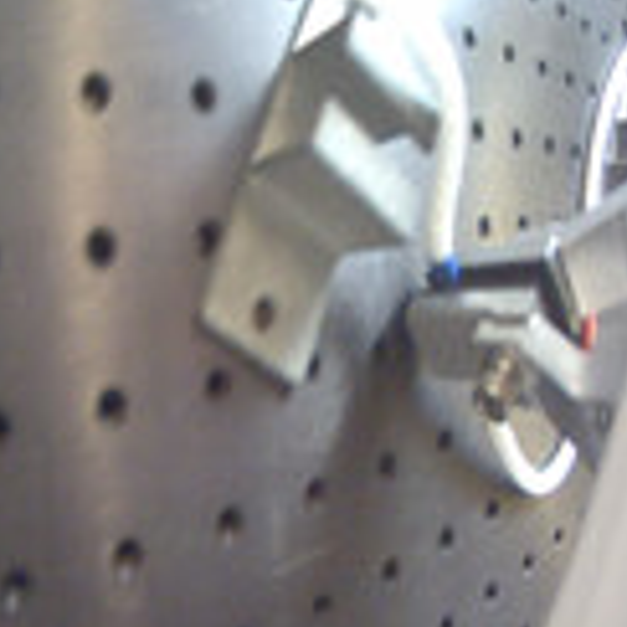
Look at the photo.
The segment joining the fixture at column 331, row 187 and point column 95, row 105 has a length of 5.2 centimetres.
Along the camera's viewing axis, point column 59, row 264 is 9.5 centimetres out.
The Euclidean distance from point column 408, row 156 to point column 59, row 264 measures 9.6 centimetres.
